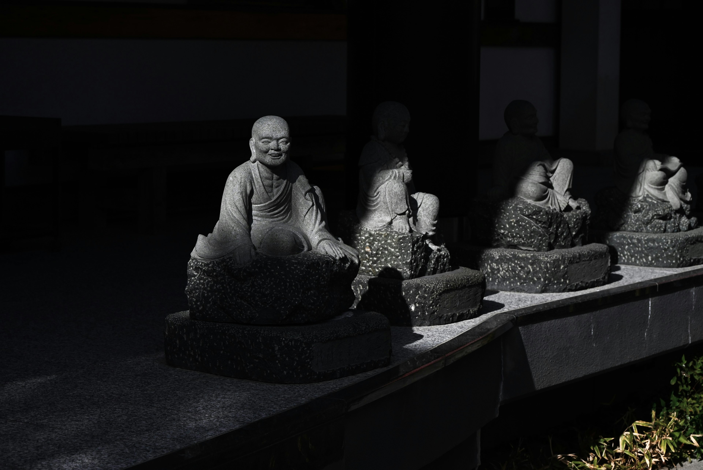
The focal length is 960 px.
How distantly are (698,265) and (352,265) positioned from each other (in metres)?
3.22

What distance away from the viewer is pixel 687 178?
34.3ft

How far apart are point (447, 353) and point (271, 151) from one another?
3.87 feet

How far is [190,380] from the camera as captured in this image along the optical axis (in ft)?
13.3

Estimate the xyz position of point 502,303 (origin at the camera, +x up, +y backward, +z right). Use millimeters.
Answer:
(-391, -5504, 861)

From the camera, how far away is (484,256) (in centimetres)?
590

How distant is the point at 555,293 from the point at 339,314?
1.93 meters

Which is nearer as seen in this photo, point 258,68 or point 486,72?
point 258,68

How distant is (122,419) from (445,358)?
1451 millimetres

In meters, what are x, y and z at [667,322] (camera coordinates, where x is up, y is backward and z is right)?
(-0.54, -5.91, 1.94)

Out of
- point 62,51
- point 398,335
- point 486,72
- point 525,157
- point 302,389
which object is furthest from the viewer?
point 486,72

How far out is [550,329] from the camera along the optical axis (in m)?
5.20

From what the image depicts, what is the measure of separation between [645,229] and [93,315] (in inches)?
143

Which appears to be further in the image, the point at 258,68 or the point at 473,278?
the point at 258,68

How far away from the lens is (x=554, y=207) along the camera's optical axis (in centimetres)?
591

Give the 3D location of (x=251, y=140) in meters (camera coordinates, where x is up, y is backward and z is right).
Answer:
(0.41, -4.23, -0.44)

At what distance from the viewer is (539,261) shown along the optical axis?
5.67m

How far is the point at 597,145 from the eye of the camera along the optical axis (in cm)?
1282

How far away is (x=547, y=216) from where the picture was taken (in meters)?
5.71

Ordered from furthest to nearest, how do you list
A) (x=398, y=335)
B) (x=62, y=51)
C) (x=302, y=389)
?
(x=62, y=51), (x=398, y=335), (x=302, y=389)

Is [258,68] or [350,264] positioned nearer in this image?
[350,264]

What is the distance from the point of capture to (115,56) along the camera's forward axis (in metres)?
8.62

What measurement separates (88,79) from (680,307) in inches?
210
